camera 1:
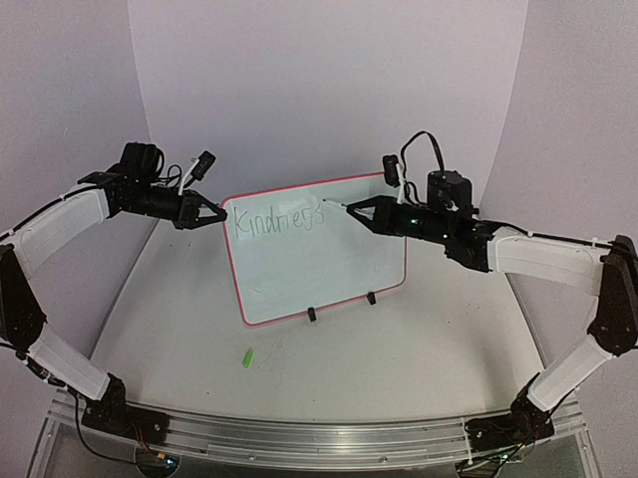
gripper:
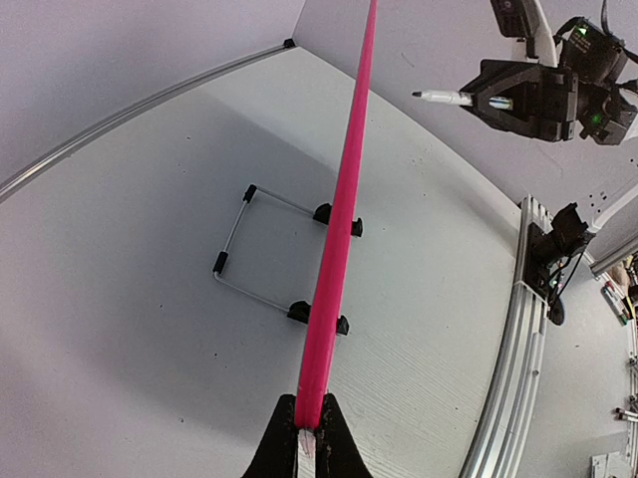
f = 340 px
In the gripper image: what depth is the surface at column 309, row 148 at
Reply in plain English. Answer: The depth is 0.578 m.
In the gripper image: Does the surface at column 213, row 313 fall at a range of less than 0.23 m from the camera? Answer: no
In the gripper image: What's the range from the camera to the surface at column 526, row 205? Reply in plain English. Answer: About 0.718 m from the camera.
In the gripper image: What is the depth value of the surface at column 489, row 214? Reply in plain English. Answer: Somewhere near 0.665 m.
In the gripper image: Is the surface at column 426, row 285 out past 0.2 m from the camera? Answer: yes
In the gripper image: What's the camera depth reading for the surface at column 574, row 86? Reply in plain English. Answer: Roughly 0.213 m.
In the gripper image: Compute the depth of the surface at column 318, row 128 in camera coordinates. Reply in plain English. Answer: Roughly 0.619 m.
